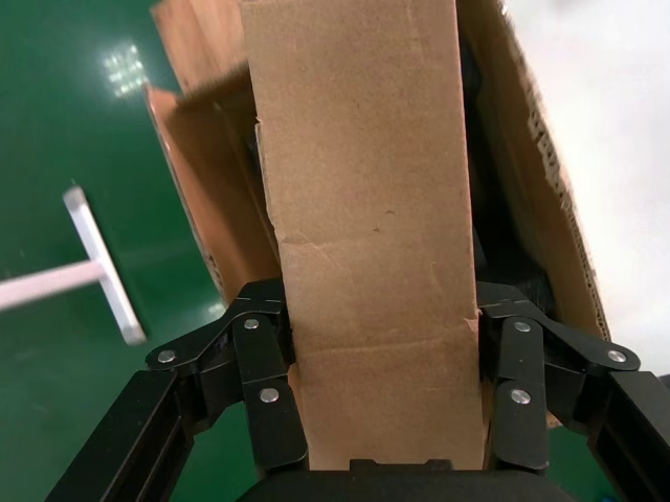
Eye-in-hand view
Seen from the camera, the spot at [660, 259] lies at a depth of 48.3 cm.
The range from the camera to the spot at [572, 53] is 44.7 cm.
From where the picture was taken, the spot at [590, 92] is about 45.3 cm away.
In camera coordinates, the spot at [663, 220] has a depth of 47.1 cm.
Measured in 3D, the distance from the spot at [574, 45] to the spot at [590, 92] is 4.9 cm.
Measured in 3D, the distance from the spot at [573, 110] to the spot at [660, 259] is 18.9 cm.
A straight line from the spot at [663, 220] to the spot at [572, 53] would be 19.8 cm long.
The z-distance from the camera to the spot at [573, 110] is 46.0 cm.
